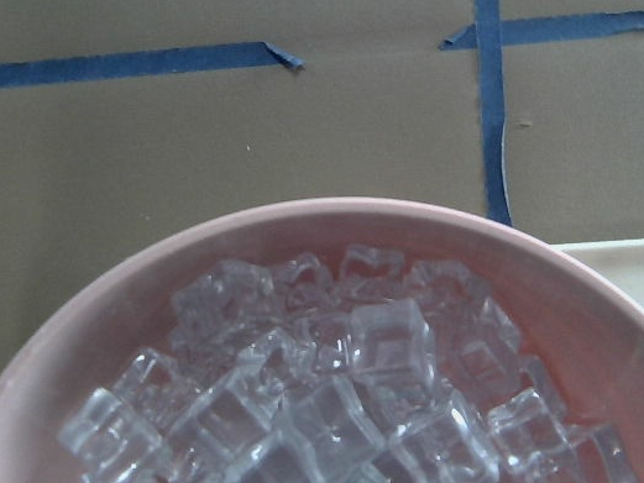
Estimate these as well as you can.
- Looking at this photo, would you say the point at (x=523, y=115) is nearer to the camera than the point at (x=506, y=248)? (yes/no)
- no
